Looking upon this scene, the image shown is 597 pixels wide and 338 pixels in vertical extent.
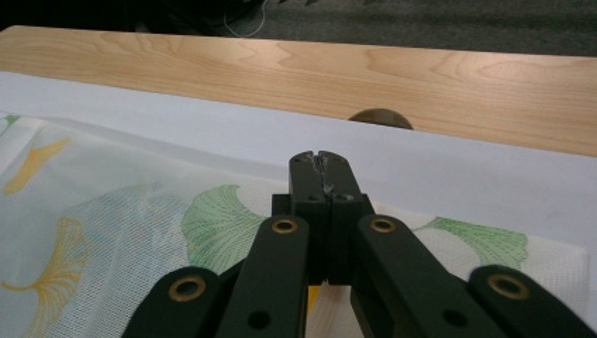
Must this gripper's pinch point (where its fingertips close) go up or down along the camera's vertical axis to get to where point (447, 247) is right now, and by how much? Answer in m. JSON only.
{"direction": "down", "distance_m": 0.029}

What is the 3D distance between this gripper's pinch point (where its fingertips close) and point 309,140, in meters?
0.080

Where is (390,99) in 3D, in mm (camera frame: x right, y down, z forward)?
(63, -47, 209)

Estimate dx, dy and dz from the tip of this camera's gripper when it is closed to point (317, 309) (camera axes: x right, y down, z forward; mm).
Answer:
(-1, 51, 12)

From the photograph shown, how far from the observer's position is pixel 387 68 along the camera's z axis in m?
0.221

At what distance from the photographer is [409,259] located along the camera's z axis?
0.199 ft

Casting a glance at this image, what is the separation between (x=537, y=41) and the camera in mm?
902

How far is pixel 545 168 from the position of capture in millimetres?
145

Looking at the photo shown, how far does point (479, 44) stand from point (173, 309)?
1151mm

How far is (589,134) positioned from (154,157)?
0.263 meters

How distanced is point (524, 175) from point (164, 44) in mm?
315

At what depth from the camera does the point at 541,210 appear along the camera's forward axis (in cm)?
13.7

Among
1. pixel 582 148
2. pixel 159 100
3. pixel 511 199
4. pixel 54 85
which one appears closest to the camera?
pixel 511 199

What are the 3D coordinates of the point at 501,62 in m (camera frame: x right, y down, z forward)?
(0.134, -0.070, 0.200)

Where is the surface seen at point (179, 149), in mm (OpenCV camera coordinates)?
(-82, -13, 210)

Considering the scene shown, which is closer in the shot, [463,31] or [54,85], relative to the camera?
[54,85]

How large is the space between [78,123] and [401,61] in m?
0.263

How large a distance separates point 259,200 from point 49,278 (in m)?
0.122

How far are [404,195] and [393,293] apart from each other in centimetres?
10.9

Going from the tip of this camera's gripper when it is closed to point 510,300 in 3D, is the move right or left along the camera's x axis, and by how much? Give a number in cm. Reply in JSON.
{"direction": "right", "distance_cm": 2.8}

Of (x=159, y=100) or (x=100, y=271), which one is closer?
(x=100, y=271)

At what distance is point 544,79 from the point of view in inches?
7.38

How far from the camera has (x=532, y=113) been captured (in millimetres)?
180

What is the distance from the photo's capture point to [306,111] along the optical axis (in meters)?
0.221

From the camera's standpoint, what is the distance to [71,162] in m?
0.223

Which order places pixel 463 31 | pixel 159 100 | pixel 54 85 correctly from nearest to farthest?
pixel 159 100, pixel 54 85, pixel 463 31
